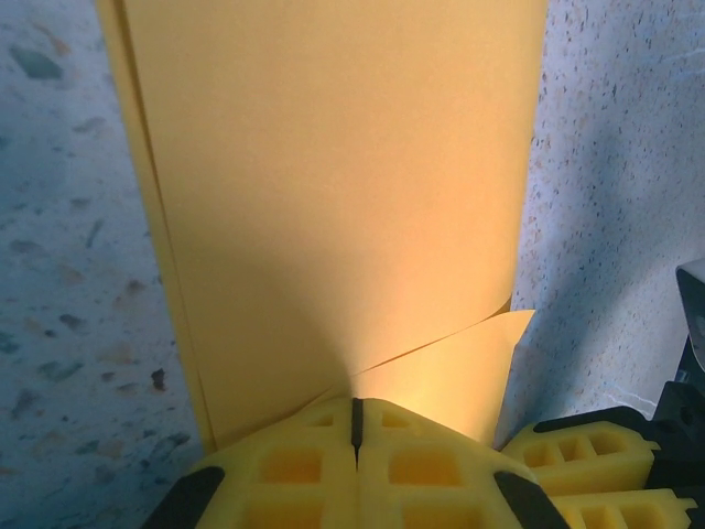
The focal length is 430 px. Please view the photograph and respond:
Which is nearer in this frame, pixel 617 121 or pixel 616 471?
pixel 616 471

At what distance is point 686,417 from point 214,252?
0.589 feet

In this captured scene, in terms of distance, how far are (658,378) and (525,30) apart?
425 millimetres

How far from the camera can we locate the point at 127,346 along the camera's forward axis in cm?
5.8

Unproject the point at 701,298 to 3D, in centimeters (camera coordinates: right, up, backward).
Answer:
(10.4, -1.0, -12.7)

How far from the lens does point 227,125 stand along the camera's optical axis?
6.0 centimetres

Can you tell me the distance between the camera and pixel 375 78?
0.250 ft

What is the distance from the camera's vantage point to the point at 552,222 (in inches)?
5.69

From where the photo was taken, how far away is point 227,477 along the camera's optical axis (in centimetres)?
6.0

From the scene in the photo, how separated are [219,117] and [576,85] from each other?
12.0 cm

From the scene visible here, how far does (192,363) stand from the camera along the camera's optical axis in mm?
66

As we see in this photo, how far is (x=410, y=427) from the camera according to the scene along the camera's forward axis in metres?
0.076

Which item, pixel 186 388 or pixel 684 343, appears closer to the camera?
pixel 186 388

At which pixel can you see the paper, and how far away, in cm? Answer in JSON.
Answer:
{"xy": [331, 187], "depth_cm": 7.5}

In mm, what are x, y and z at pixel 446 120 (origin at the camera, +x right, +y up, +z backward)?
(20, 31, -93)

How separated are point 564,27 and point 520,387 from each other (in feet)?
0.399

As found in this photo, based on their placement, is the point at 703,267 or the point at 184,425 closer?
the point at 184,425

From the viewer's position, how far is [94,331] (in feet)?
0.181
